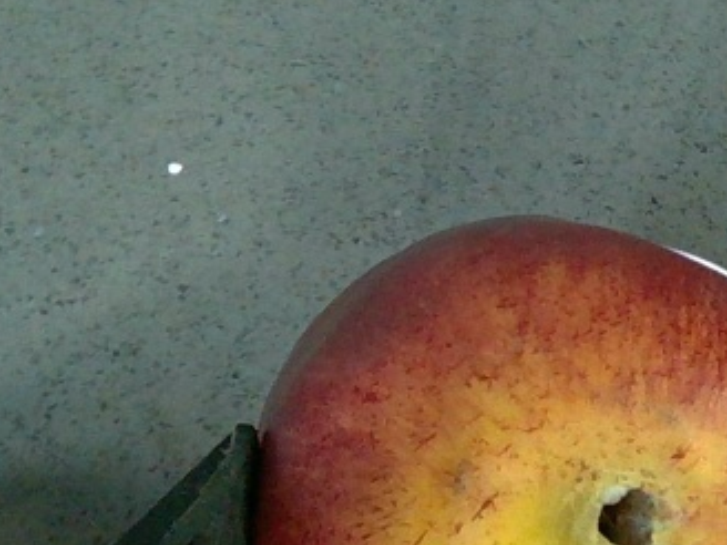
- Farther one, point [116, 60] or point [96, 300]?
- point [116, 60]
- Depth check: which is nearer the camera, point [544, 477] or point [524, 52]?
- point [544, 477]
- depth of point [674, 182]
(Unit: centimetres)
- 31.7 cm
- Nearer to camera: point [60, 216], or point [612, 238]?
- point [612, 238]
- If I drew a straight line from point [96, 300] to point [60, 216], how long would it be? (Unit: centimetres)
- 3.7 cm
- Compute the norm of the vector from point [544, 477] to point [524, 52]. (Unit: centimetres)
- 29.7 cm
